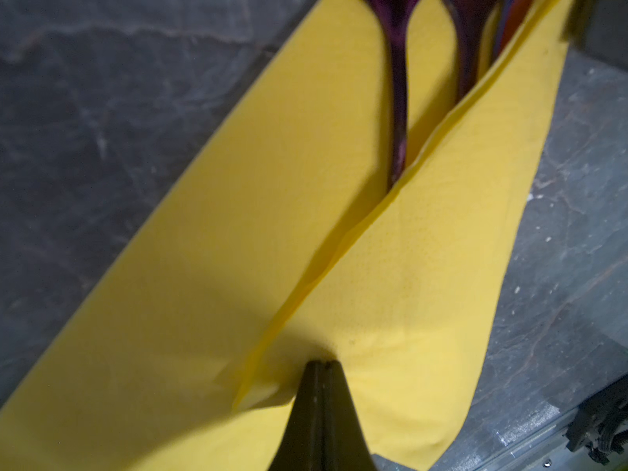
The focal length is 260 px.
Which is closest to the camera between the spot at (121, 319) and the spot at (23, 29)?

the spot at (23, 29)

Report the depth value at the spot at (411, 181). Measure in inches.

2.8 in

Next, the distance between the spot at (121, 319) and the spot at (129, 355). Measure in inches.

0.4 in

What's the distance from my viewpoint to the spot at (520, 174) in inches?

3.4 in

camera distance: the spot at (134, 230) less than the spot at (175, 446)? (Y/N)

Y

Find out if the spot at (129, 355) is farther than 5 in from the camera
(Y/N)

N

